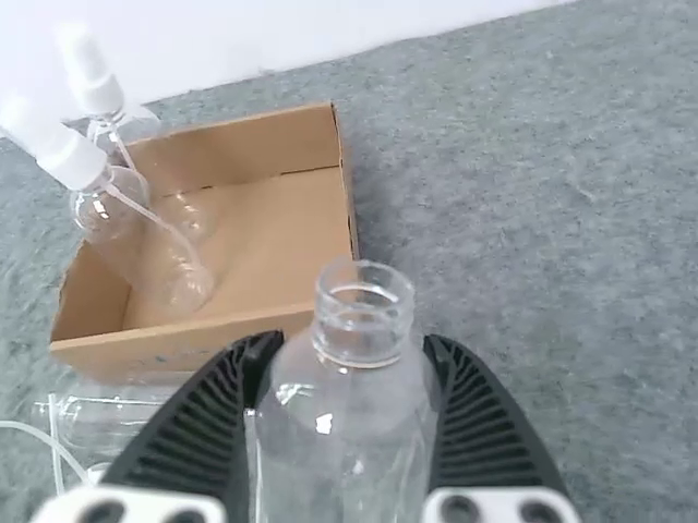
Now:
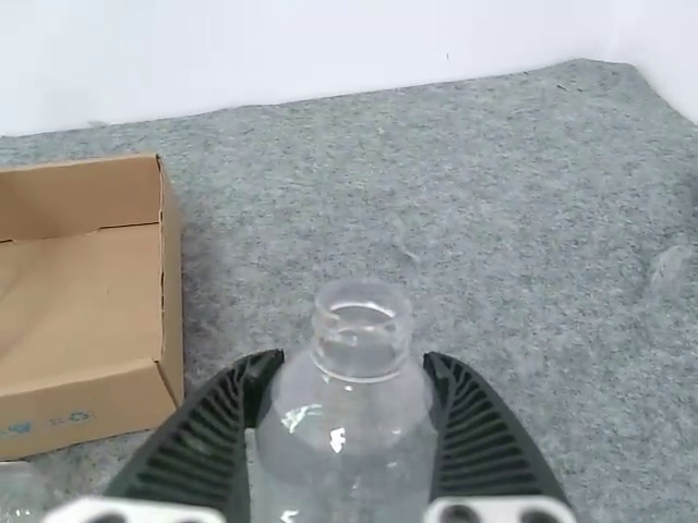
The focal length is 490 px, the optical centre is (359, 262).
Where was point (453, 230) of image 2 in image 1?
[635, 165]
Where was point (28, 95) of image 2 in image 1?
[210, 49]
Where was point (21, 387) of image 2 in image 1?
[247, 315]
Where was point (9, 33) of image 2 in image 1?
out of view
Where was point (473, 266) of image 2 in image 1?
[659, 205]
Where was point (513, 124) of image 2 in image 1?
out of view
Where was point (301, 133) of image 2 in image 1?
[461, 65]
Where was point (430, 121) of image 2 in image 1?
[607, 39]
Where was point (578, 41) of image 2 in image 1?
out of view
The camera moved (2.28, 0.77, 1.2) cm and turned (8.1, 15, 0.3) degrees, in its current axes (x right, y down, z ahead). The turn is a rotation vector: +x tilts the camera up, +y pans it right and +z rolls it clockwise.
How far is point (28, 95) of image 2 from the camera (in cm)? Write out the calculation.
Same point in image 1: (210, 49)
Lens distortion: small
Without the rotation = (210, 49) rotated by (-8.1, -15, -0.3) degrees = (66, 108)
Parallax in x = 66 - 28 = 38 px
Pixels from centre = 66 - 359 = -293 px
Depth = (focal length * move right - pixels from centre * move ahead) / parallax = (490 * 2.28 - (-293) * 1.2) / 38 = (1117.2 - (-351.6)) / 38 = 1468.8 / 38 = 38.7 cm
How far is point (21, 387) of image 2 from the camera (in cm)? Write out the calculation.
Same point in image 1: (247, 315)
Lens distortion: small
Without the rotation = (247, 315) rotated by (-8.1, -15, -0.3) degrees = (95, 398)
Parallax in x = 95 - 21 = 74 px
Pixels from centre = 95 - 359 = -264 px
Depth = (focal length * move right - pixels from centre * move ahead) / parallax = (490 * 2.28 - (-264) * 1.2) / 74 = (1117.2 - (-316.8)) / 74 = 1434 / 74 = 19.4 cm
